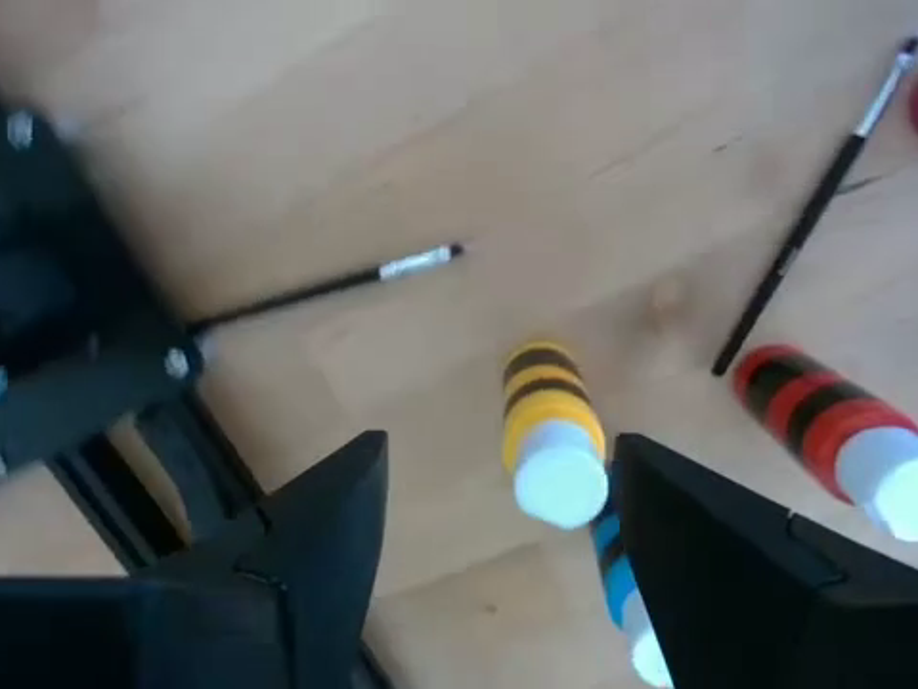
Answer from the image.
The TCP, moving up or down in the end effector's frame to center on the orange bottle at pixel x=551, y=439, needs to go 0.03 meters down.
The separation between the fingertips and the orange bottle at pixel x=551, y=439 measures 0.08 meters.
